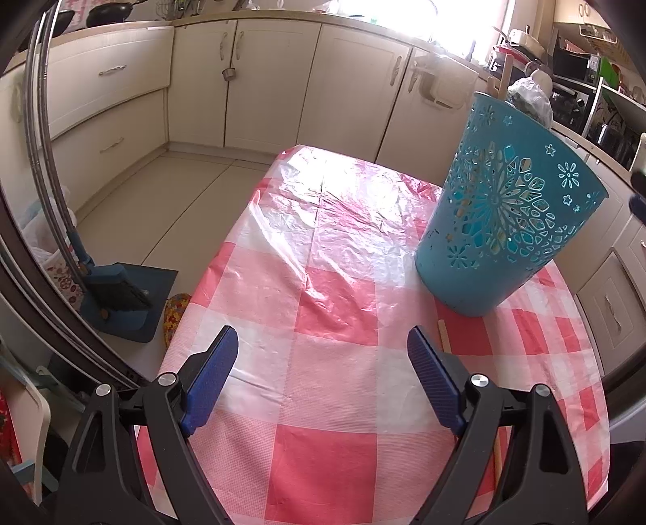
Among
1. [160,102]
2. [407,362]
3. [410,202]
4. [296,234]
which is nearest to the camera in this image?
[407,362]

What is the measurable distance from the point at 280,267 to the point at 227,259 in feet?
0.128

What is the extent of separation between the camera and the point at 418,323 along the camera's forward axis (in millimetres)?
172

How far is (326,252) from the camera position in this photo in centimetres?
20.0

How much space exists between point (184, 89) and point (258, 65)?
410 mm

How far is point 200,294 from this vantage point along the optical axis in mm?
146

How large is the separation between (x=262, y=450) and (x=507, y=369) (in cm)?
19.8

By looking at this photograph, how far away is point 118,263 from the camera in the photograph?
24.12 inches

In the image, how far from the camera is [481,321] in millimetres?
187

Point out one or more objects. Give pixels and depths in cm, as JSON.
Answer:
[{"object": "wooden chopstick", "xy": [444, 334], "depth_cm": 16.9}, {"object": "teal basket", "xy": [504, 210], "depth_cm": 12.1}, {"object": "bench", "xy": [323, 456], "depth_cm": 9.8}]

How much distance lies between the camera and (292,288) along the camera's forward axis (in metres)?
0.168

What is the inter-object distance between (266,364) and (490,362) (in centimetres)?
17.4

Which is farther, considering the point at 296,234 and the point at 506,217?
the point at 296,234

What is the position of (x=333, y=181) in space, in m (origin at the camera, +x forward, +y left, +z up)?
(0.281, -0.014, 0.094)

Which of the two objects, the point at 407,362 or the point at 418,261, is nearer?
the point at 407,362

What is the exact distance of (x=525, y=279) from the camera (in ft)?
0.473

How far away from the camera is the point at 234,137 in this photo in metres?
1.061

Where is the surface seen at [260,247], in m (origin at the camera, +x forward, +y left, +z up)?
(0.184, 0.046, 0.011)
